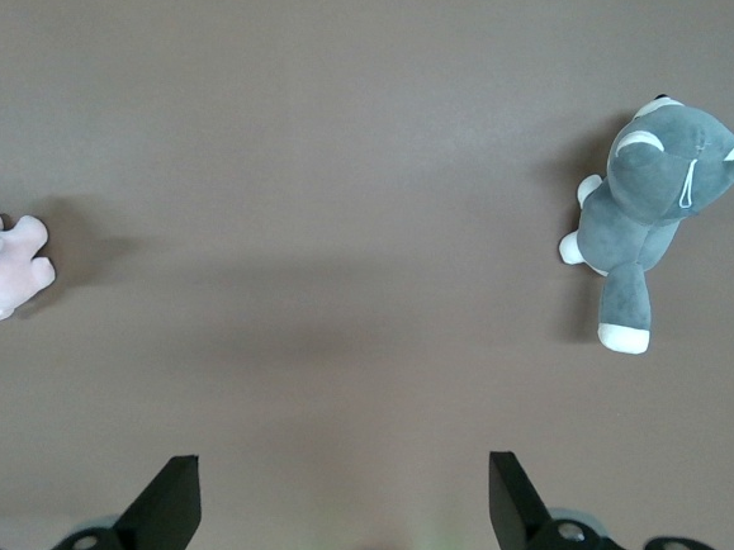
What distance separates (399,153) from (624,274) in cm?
29.5

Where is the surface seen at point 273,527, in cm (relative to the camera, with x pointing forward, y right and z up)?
(71.5, -13.8, -37.2)

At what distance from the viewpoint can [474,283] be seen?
0.634 meters

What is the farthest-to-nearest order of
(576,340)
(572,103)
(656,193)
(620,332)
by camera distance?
(576,340)
(572,103)
(620,332)
(656,193)

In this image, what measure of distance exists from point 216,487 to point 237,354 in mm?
208

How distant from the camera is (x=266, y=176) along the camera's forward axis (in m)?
0.624

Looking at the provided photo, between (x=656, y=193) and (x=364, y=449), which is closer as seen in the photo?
(x=656, y=193)

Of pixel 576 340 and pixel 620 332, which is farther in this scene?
pixel 576 340

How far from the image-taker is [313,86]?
0.601 meters

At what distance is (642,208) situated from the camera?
491mm

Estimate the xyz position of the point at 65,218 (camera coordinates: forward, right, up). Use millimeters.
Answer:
(648, -396, 74)

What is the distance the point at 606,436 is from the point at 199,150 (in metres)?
0.662

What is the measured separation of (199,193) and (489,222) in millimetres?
372

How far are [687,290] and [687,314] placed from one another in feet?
0.106

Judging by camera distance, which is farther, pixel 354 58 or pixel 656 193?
pixel 354 58

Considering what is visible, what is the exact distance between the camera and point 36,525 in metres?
0.734

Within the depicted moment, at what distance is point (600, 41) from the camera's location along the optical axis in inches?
22.57

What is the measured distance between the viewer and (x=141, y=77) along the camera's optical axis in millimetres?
611

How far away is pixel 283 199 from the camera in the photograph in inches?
24.71

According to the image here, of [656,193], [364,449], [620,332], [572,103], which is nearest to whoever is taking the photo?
[656,193]

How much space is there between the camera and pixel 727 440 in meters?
0.653

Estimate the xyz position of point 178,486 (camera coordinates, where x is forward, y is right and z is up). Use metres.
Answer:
(0.133, -0.051, -0.057)

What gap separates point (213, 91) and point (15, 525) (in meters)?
0.702
